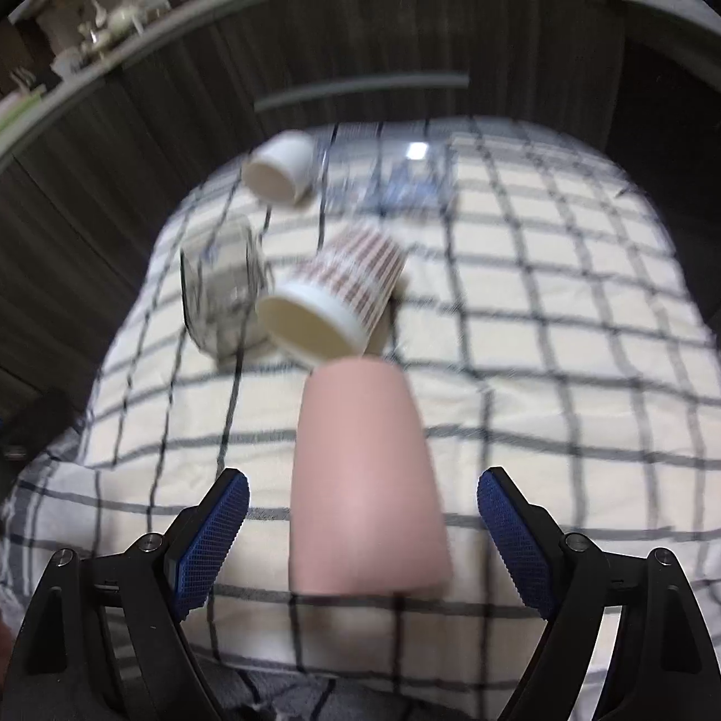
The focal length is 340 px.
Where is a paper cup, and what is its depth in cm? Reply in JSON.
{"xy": [322, 314], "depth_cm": 17.1}
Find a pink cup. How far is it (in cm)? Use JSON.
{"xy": [368, 529], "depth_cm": 12.0}
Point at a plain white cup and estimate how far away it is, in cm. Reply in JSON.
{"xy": [279, 171], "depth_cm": 26.9}
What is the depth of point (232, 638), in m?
0.161
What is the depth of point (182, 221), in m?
0.357
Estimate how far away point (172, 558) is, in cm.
6.5
